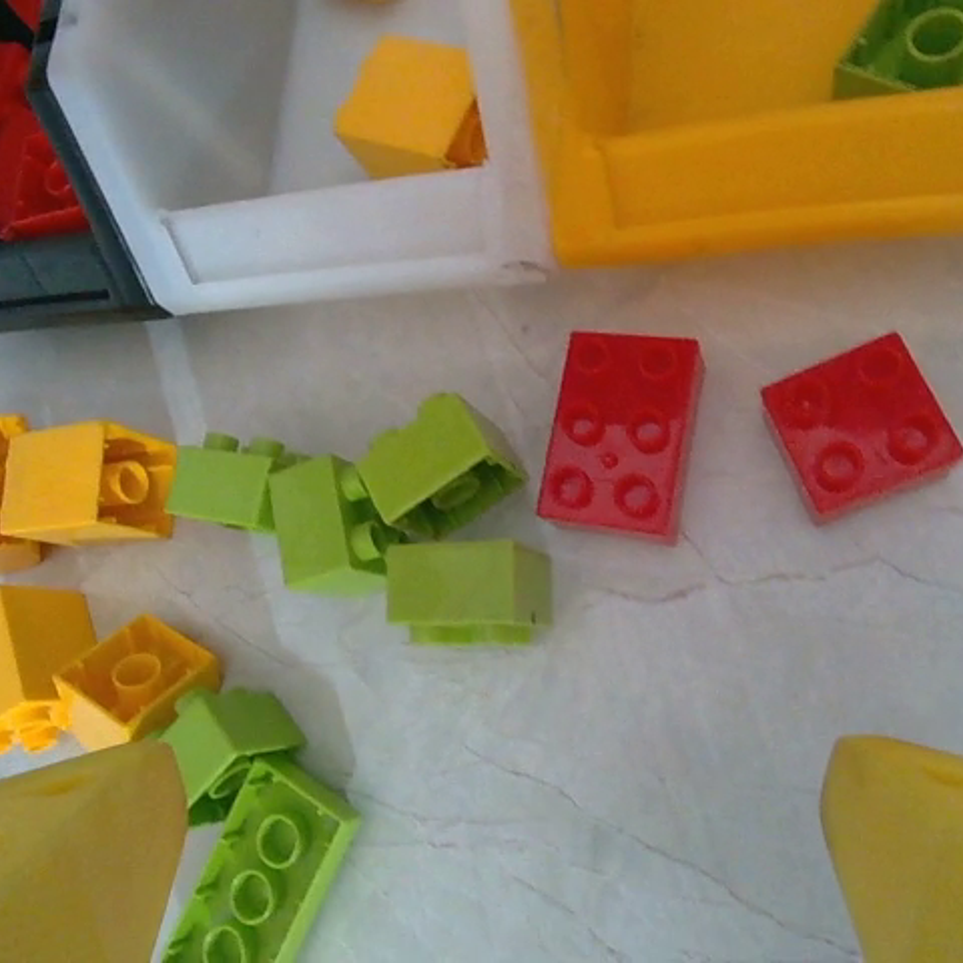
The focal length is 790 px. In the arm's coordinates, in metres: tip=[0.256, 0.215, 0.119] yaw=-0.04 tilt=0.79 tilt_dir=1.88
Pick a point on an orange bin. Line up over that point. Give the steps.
Orange bin: pixel (819, 171)
Going straight down, the gripper lands at: (647, 738)
Offset right in the picture ≈ 0.050 m
Offset up in the picture ≈ 0.114 m
Picture right, in the arm's axes = (cos(yaw), sin(yaw)) = (cos(-0.04), sin(-0.04)) = (0.999, -0.040)
Picture up, in the arm's axes = (-sin(yaw), cos(yaw)) = (0.040, 0.999)
Move = offset right · picture right + offset up · picture up = 0.050 · (0.999, -0.040) + 0.114 · (0.040, 0.999) = (0.055, 0.112) m
New position = tip + move = (0.256, 0.215) + (0.055, 0.112) = (0.311, 0.327) m
Distance to move = √(0.055² + 0.112²) = 0.125 m
Lined up to begin with (within 0.02 m)? 0.125 ≥ 0.02, so no
